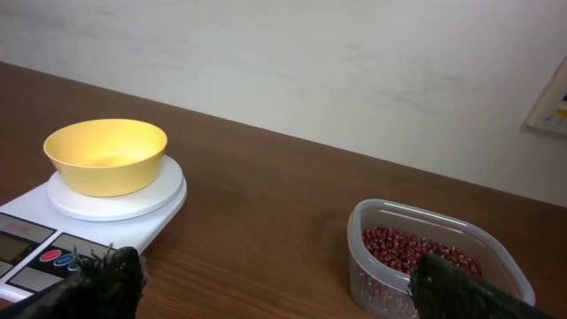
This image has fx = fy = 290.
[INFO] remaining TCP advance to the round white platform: 17.2 centimetres
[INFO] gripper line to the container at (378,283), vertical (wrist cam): 12.9 centimetres down
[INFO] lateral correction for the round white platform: 20.1 centimetres to the left
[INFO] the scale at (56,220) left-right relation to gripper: left
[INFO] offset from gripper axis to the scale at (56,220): 22.8 centimetres to the left / 10.4 centimetres down
